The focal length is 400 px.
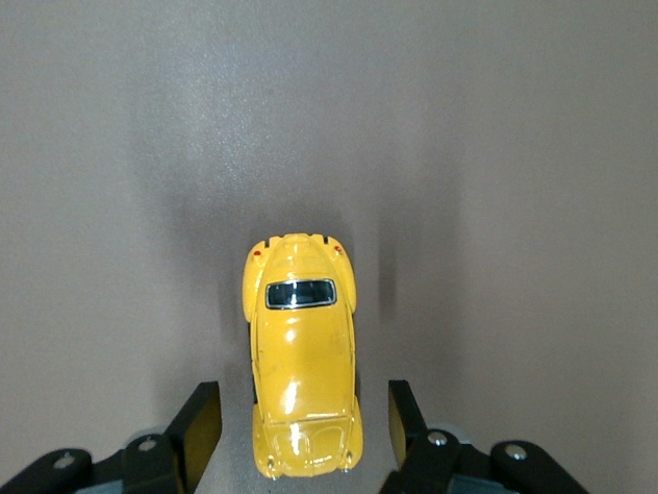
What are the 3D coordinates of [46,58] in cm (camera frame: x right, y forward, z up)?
(-11.3, 16.1, 7.5)

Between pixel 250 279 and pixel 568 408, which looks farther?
pixel 568 408

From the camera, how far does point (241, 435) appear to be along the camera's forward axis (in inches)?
7.37

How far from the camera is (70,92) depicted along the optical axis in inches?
6.42

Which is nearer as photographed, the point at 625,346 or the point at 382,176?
the point at 382,176

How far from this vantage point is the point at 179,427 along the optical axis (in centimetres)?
12.1

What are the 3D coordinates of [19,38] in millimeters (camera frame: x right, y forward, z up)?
(-122, 159, 82)

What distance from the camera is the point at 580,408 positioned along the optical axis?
20.4 centimetres

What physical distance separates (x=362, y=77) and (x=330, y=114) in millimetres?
21

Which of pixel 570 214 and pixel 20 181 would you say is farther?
pixel 570 214

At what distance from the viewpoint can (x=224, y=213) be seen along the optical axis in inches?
6.90

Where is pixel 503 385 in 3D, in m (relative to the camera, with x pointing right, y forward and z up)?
(0.087, 0.198, -0.068)

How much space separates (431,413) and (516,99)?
15.4 cm

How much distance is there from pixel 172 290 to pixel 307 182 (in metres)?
0.076

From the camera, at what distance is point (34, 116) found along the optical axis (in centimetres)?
16.3

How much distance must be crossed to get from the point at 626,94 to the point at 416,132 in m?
0.104

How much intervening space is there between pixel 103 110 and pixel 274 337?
0.116 metres

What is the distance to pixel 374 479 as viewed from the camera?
19.7cm

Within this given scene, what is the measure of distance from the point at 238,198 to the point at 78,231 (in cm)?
6.8

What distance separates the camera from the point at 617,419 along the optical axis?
20.7 centimetres

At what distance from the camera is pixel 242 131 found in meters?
0.172
